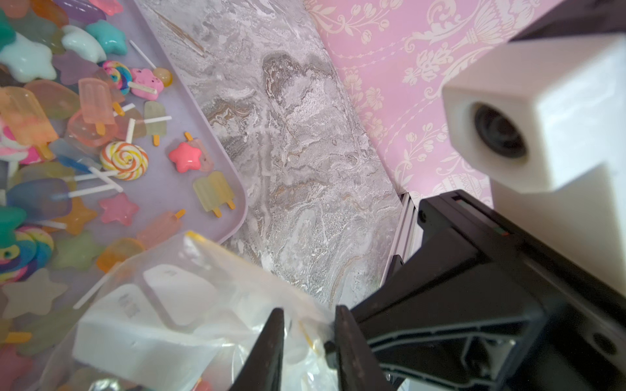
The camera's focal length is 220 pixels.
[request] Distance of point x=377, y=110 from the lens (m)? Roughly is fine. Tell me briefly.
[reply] Relative to the camera, point x=377, y=110 sits at a depth of 0.53 meters.
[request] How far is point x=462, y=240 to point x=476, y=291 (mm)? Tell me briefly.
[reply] A straight line from point x=462, y=240 to point x=476, y=291 would be 23 millimeters long.
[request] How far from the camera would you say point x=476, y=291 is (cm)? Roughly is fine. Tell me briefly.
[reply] In this image, the depth of point x=476, y=291 is roughly 9 centimeters.
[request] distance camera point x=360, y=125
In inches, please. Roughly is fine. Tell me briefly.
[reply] The distance between the lens and point x=360, y=125 is 19 inches.
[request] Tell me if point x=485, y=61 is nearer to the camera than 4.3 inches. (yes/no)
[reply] Yes.
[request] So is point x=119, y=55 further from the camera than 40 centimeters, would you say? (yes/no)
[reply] No.
